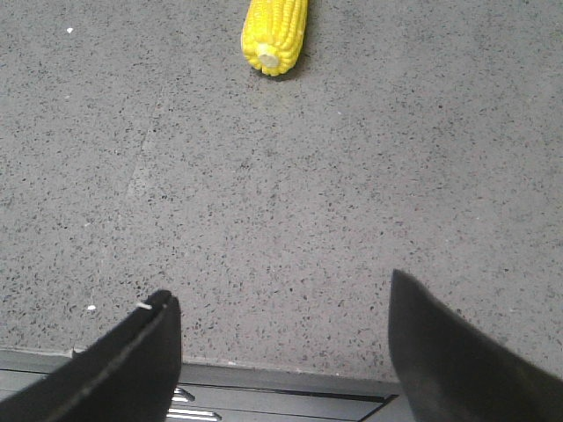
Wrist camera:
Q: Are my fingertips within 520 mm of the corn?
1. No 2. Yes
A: 2
